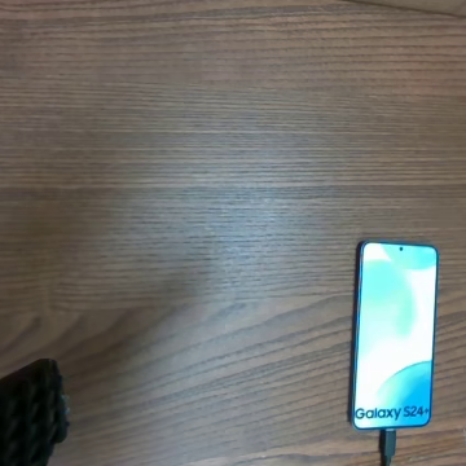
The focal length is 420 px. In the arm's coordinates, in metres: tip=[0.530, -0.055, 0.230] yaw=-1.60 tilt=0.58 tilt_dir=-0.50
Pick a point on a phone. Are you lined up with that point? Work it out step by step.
Phone: at (398, 278)
Spot straight below the gripper: (177, 293)
Gap right in the image ~ 0.184 m
Gap up in the image ~ 0.011 m
Image right, in the arm's axes = (cos(yaw), sin(yaw)) = (cos(-1.60), sin(-1.60)) = (-0.029, -1.000)
Image up, in the arm's axes = (-sin(yaw), cos(yaw)) = (1.000, -0.029)
Move = gap right * image right + gap up * image up = 0.184 * (-0.029, -1.000) + 0.011 * (1.000, -0.029) = (0.006, -0.184) m
Target = tip + move = (0.530, -0.055) + (0.006, -0.184) = (0.536, -0.239) m
Distance to move = sqrt(0.006**2 + (-0.184)**2) = 0.184 m
Lined up (within 0.02 m)? 0.184 >= 0.02, so no
